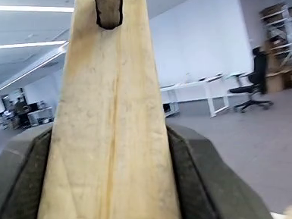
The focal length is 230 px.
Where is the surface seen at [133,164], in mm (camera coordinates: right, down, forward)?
(-4, 17, 73)

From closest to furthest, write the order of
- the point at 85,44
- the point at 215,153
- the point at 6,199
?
the point at 6,199 < the point at 215,153 < the point at 85,44

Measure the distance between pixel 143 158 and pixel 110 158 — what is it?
0.011m

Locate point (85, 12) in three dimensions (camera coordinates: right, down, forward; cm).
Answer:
(-2.7, -4.4, 10.1)

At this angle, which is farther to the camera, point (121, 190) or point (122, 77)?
point (122, 77)

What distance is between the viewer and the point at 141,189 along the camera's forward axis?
0.069 meters

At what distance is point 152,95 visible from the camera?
0.287ft

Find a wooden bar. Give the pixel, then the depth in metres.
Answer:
[109, 168], 0.071 metres

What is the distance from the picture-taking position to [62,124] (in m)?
0.078

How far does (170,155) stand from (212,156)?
0.013 m

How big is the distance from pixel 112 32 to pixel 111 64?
1.7 cm

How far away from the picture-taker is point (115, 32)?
99 millimetres

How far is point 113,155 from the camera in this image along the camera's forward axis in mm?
73

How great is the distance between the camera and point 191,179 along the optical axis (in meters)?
0.066

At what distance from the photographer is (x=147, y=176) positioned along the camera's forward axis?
7.2 centimetres

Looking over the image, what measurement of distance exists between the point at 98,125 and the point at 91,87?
1.6 cm

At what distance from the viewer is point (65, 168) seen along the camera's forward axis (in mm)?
70

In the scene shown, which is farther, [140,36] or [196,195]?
[140,36]
